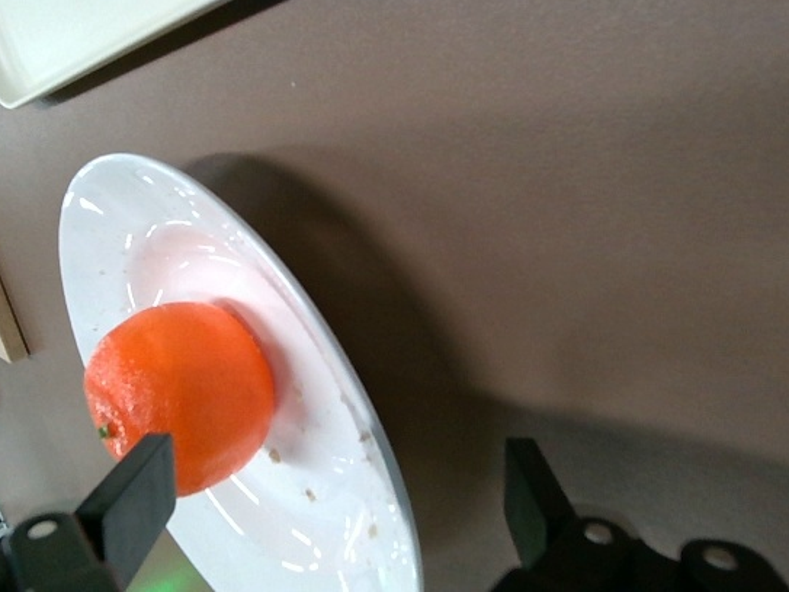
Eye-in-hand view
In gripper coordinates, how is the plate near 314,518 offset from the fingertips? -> Left: 2 cm, then down: 7 cm, then forward: 7 cm.
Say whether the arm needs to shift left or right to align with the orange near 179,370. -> Left.
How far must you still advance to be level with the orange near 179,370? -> 4 cm.
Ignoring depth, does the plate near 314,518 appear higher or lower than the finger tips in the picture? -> Lower.
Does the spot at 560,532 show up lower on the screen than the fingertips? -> Yes.
